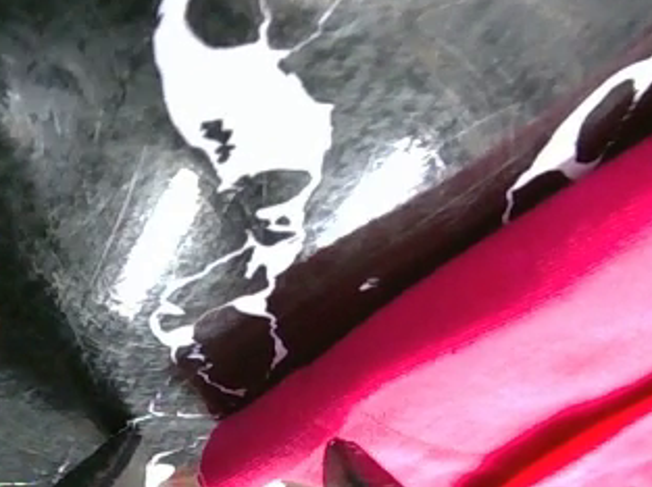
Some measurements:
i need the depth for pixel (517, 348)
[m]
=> 0.143
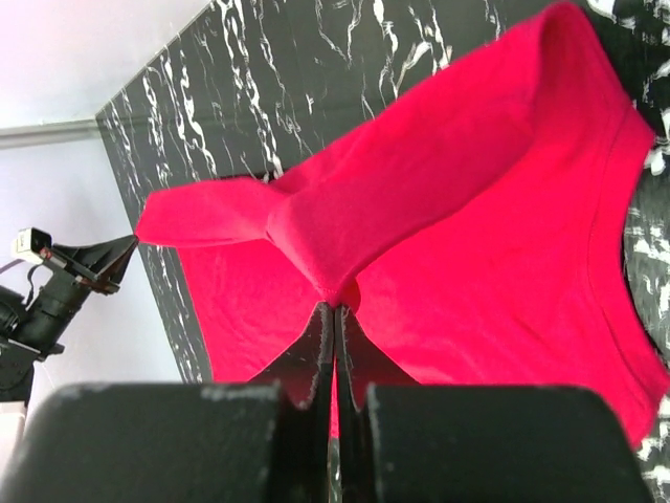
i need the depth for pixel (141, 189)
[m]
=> 0.714
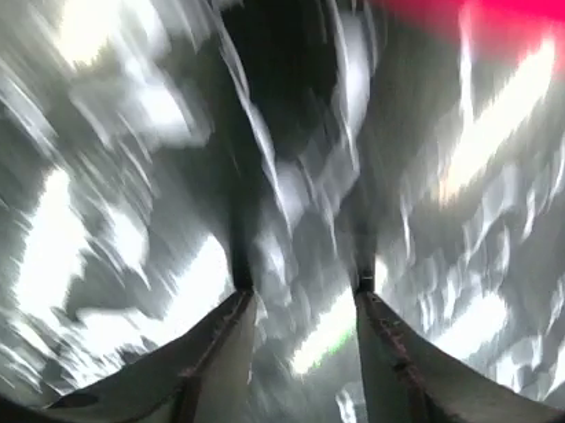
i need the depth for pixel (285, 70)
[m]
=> 0.105
